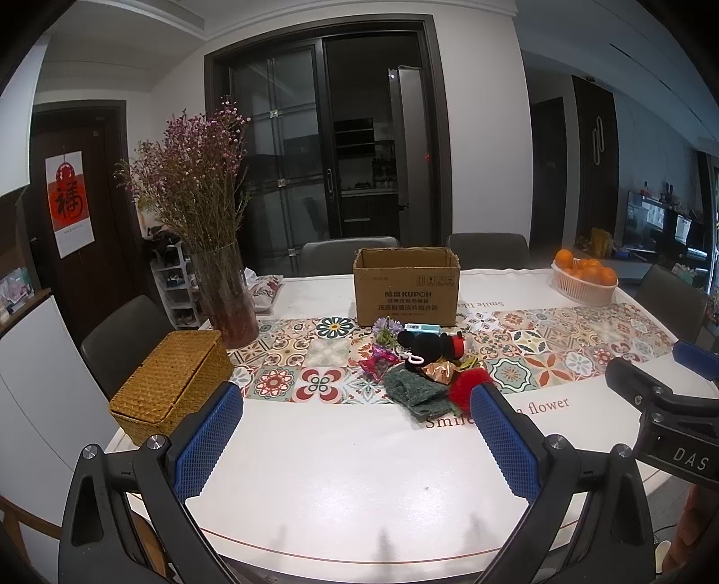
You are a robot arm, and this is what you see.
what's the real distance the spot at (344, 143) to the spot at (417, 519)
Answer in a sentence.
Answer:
The real-world distance between the spot at (344, 143) and the spot at (417, 519) is approximately 388.3cm.
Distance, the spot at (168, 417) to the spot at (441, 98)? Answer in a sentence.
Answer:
From the spot at (168, 417) to the spot at (441, 98) it is 187.0cm.
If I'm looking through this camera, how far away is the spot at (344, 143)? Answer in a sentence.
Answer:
Relative to the camera, the spot at (344, 143) sits at a depth of 326.9cm.
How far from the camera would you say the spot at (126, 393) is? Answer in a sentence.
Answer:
The spot at (126, 393) is at a depth of 34.8cm.
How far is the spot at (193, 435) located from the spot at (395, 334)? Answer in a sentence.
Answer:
The spot at (193, 435) and the spot at (395, 334) are 51.5cm apart.
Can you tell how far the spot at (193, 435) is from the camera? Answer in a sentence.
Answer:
Looking through the camera, the spot at (193, 435) is about 7.4cm away.
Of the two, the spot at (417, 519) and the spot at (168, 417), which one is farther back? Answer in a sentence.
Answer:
Of the spot at (417, 519) and the spot at (168, 417), the one sitting further away is the spot at (168, 417).
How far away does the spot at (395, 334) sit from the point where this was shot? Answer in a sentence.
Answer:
The camera sees the spot at (395, 334) at a depth of 57.0cm.
